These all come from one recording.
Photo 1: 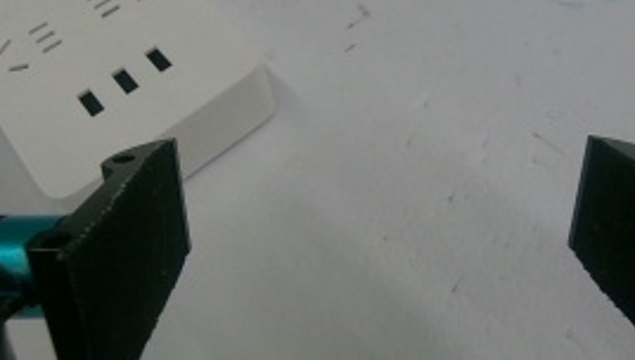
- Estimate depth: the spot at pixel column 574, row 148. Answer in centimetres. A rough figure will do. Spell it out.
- Nineteen centimetres
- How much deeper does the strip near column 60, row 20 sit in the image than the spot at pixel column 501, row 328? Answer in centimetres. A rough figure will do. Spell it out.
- Four centimetres
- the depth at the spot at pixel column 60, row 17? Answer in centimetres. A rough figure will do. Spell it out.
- Twenty centimetres
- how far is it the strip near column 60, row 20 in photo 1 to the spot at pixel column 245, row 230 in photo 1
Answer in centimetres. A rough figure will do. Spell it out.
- Eleven centimetres
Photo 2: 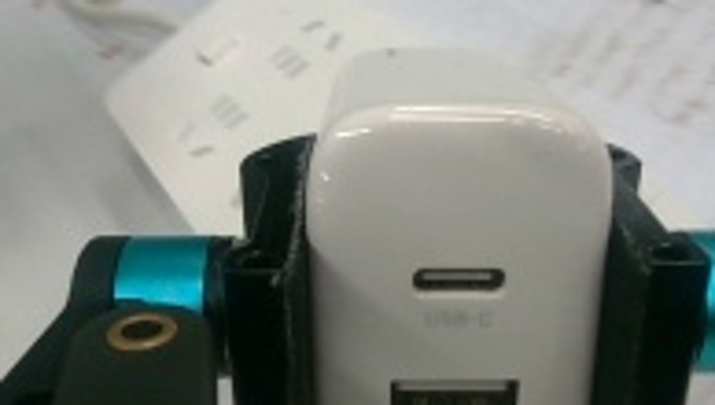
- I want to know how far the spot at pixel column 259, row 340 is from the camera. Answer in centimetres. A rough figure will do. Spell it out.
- Eight centimetres
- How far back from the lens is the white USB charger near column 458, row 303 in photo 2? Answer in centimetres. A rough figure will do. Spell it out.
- Nine centimetres
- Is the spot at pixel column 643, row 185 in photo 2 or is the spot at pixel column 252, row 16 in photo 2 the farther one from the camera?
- The spot at pixel column 252, row 16 in photo 2
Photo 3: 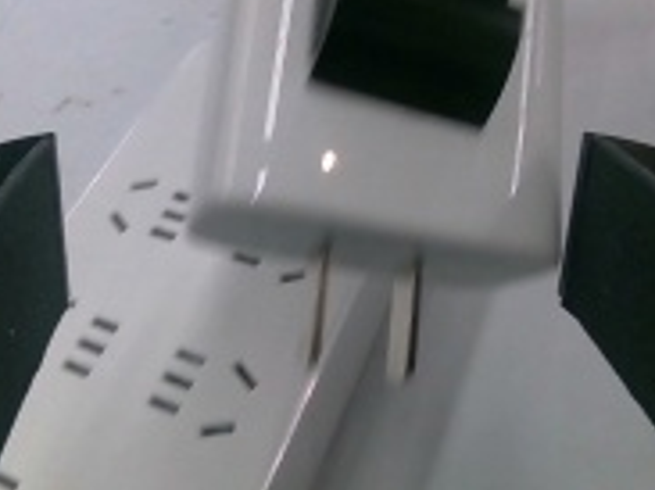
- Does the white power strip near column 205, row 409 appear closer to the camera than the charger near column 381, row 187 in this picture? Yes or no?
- No
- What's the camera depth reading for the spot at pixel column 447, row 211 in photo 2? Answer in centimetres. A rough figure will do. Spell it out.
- Nine centimetres
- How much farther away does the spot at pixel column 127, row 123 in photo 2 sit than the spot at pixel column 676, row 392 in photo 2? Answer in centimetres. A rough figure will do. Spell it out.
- Nineteen centimetres
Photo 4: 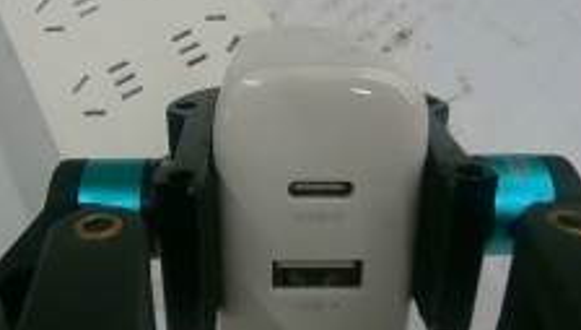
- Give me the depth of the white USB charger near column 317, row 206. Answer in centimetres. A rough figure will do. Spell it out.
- Nine centimetres
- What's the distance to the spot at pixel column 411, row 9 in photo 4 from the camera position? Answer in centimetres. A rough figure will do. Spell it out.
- Twenty-four centimetres
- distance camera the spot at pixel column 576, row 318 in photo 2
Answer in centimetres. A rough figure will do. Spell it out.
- Nine centimetres
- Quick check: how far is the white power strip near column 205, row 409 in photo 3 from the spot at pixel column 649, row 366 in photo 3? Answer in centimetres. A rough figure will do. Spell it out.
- Eleven centimetres
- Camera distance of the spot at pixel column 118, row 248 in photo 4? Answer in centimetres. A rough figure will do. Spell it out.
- Seven centimetres
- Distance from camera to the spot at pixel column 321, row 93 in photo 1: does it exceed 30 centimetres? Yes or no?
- No
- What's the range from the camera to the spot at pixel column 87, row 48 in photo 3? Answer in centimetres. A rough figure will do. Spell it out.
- Thirty-one centimetres
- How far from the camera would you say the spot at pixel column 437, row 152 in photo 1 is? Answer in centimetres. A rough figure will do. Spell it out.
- Nineteen centimetres
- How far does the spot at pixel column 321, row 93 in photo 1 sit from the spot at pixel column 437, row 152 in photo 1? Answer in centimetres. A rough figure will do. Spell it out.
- Five centimetres
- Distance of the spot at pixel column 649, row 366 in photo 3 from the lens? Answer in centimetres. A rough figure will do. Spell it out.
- Ten centimetres
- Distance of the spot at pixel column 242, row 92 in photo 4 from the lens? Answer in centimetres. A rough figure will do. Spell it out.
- Nine centimetres
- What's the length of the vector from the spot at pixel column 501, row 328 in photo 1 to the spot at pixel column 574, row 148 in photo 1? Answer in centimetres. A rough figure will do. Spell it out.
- Eight centimetres
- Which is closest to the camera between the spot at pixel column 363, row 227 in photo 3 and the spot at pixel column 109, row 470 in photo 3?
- The spot at pixel column 363, row 227 in photo 3
